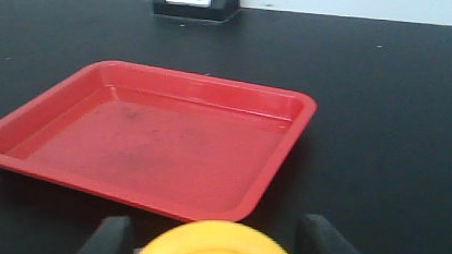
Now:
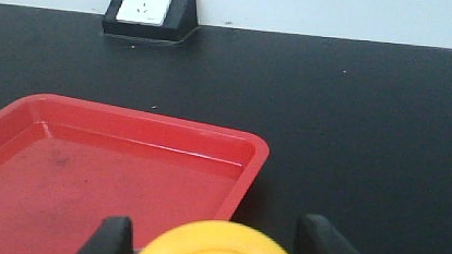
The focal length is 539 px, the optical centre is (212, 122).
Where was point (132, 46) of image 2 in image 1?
[182, 25]
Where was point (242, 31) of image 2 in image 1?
[282, 12]
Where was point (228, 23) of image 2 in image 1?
[269, 5]
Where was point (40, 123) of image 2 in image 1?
[109, 86]
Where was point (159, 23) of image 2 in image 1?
[207, 4]
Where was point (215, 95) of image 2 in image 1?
[261, 65]
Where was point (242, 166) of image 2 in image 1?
[291, 121]
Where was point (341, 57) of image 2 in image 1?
[375, 35]
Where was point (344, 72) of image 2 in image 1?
[379, 48]
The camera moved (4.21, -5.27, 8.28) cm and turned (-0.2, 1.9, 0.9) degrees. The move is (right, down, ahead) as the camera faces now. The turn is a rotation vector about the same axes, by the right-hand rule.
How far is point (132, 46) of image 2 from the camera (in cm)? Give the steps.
In image 1: (182, 25)
Lens distortion: small
With the camera's turn undone = (182, 25) rotated by (0.2, -1.9, -0.9) degrees = (162, 23)
Shift in x = 162 - 132 = 30 px
Pixels from centre = 162 - 212 = -50 px
Depth = (focal length * move right - pixels from centre * move ahead) / shift = (539 * 4.21 - (-50) * 8.28) / 30 = (2269.19 - (-414)) / 30 = 2683.19 / 30 = 89.4 cm
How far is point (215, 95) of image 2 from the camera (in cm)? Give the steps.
In image 1: (261, 65)
Lens distortion: small
With the camera's turn undone = (261, 65) rotated by (0.2, -1.9, -0.9) degrees = (242, 63)
Shift in y = 63 - 95 = -32 px
Pixels from centre = 63 - 122 = -59 px
Depth = (focal length * move down - pixels from centre * move ahead) / shift = (539 * (-5.27) - (-59) * 8.28) / (-32) = (-2840.53 - (-488.52)) / (-32) = -2352.01 / (-32) = 73.5 cm
